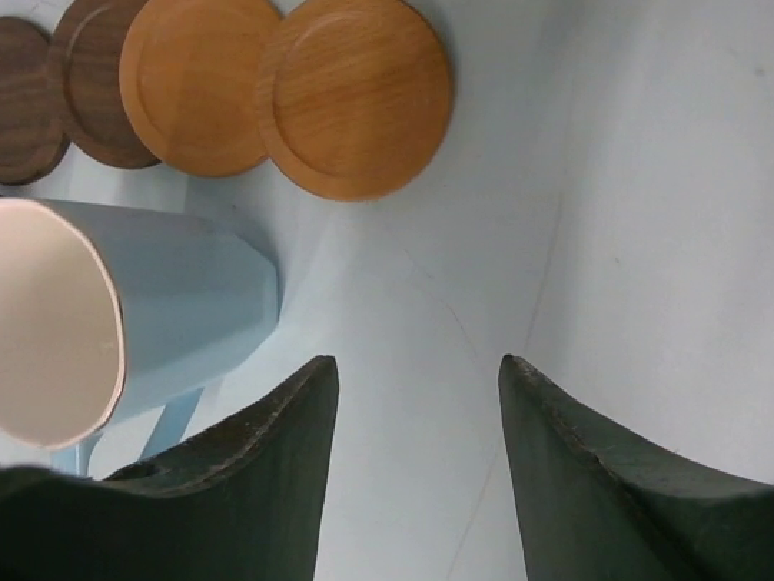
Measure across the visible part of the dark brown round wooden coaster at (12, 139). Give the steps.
True span ≈ 8.8 cm
Edges: (12, 17), (12, 183)
Apparent span = 183 − 17 = 166 px
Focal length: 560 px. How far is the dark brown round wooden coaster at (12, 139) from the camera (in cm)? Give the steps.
Depth = focal length × true span ÷ apparent span = 560 × 8.8 ÷ 166 = 29.7 cm
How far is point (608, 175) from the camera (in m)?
0.224
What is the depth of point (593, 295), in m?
0.232
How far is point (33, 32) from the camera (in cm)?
29.5
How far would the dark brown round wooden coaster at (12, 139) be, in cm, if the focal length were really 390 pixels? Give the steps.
Depth = focal length × true span ÷ apparent span = 390 × 8.8 ÷ 166 = 20.7 cm
